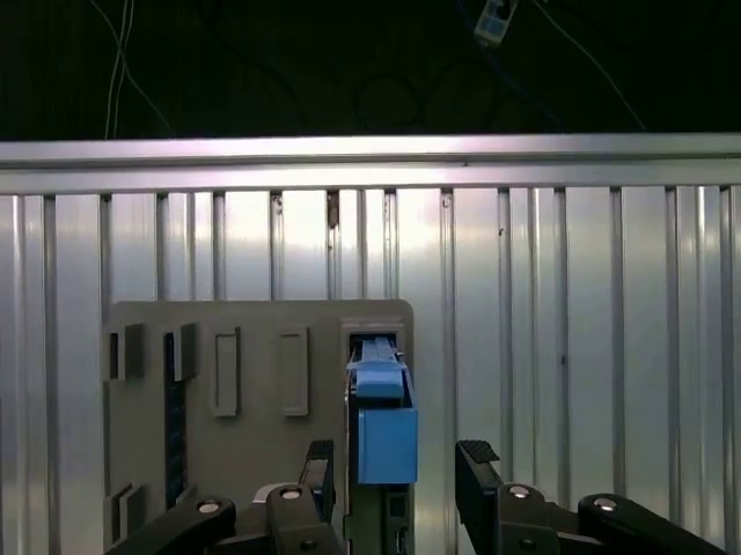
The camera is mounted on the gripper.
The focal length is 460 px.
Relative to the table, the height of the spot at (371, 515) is 6 inches.
